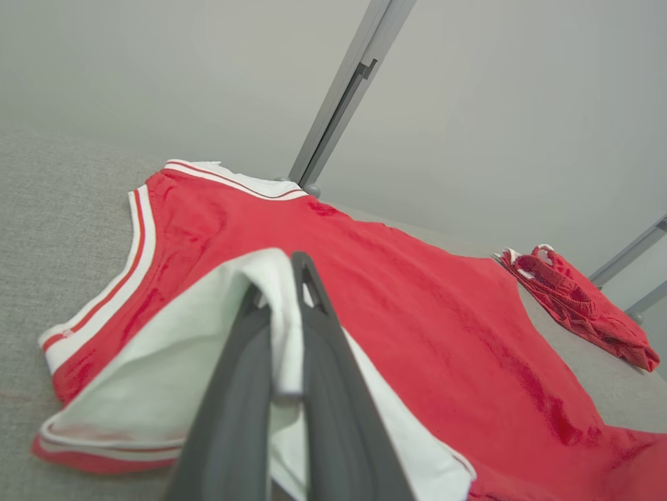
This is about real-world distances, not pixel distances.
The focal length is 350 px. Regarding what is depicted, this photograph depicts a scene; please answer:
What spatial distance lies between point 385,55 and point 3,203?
1.956 feet

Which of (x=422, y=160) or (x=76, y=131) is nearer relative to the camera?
(x=76, y=131)

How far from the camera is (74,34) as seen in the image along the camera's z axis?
458 millimetres

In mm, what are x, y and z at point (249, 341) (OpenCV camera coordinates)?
(-18, 19, 72)

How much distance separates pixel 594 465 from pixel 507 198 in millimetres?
752

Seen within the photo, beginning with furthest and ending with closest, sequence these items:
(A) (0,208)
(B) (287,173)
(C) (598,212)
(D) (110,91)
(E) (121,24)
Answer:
(C) (598,212), (B) (287,173), (D) (110,91), (E) (121,24), (A) (0,208)

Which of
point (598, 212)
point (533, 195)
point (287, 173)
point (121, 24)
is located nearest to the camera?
point (121, 24)

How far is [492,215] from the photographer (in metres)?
0.950

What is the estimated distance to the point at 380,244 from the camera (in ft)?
1.226

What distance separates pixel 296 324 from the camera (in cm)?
7.8

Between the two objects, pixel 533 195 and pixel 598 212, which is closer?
pixel 533 195

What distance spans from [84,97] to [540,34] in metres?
0.809

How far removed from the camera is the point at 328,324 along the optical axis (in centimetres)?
8.0

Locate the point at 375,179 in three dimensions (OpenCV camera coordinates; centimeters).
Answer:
(9.4, -16.0, 78.7)

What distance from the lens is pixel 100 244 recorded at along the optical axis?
0.217 meters

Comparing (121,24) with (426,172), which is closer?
(121,24)

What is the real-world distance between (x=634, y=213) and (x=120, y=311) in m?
1.341

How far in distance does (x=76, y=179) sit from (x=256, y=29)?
404mm

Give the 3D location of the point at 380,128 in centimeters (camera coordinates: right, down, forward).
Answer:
(9.4, -24.5, 70.2)

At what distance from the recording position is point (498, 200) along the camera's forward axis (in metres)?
0.918

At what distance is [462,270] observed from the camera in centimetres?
41.1

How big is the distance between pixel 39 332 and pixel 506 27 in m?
0.782

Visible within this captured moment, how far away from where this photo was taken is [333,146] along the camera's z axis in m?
0.706
